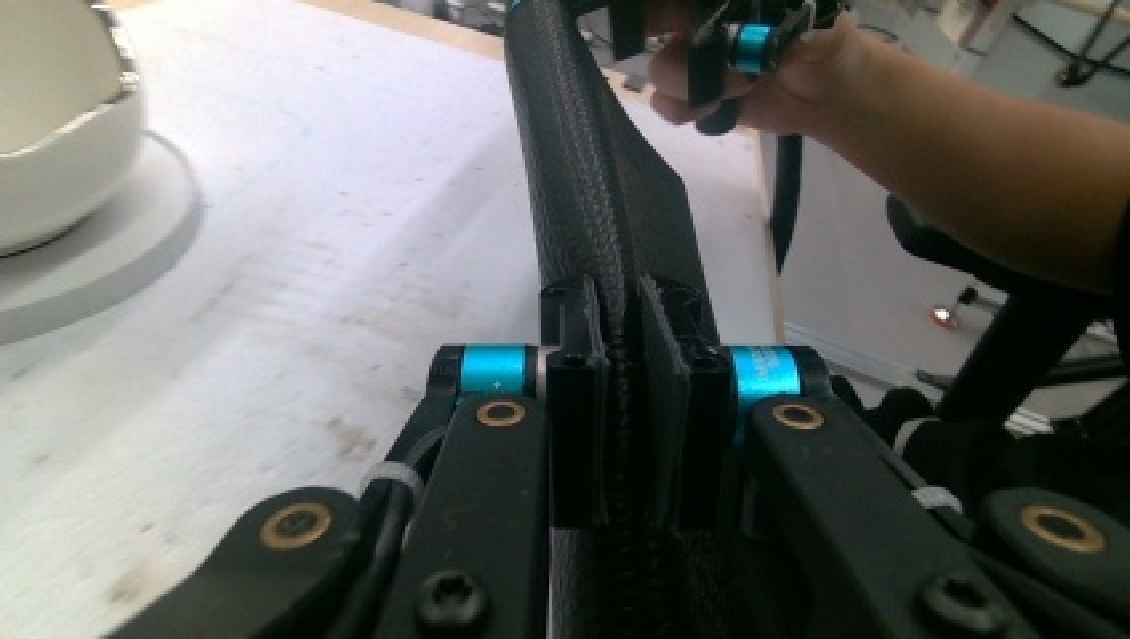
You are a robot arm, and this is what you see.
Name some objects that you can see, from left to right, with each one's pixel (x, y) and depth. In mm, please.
white ceramic cup: [70, 94]; 253 mm
white saucer: [150, 222]; 262 mm

